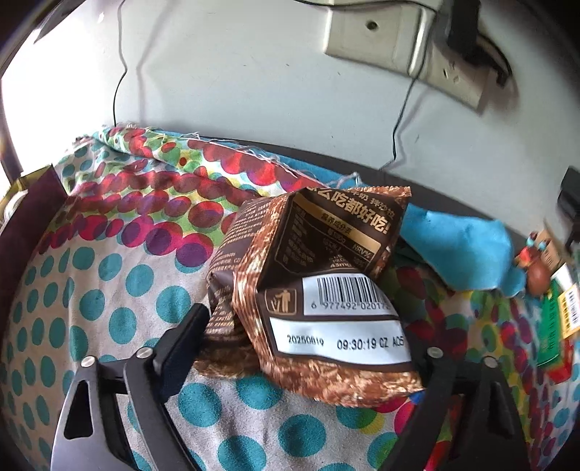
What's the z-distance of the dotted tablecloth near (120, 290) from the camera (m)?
0.119 meters

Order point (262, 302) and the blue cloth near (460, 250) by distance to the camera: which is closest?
point (262, 302)

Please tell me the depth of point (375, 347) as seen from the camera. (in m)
0.063 meters

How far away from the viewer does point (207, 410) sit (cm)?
8.5 centimeters

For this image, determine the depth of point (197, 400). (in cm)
8.8 centimeters

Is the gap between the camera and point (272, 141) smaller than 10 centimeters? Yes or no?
no

